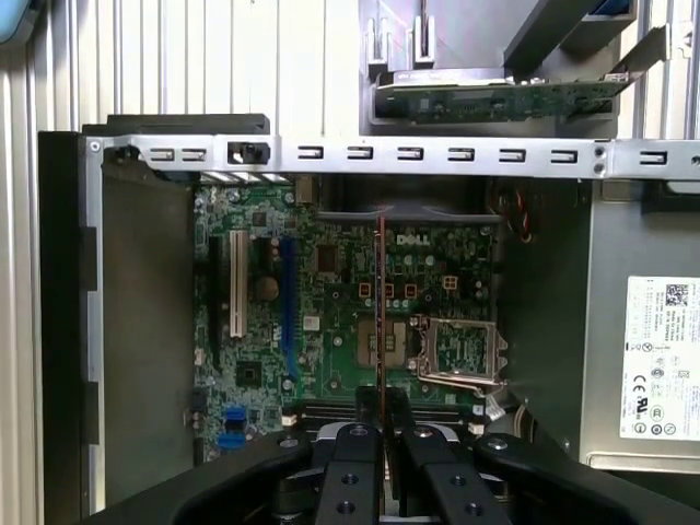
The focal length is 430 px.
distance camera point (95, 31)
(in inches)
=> 14.3 in
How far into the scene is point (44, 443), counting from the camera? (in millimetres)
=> 209 mm
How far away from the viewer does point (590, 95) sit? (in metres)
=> 0.283 m
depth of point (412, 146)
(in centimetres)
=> 18.9 cm
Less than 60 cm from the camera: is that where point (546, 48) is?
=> Yes
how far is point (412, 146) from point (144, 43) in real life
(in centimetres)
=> 29.8 cm
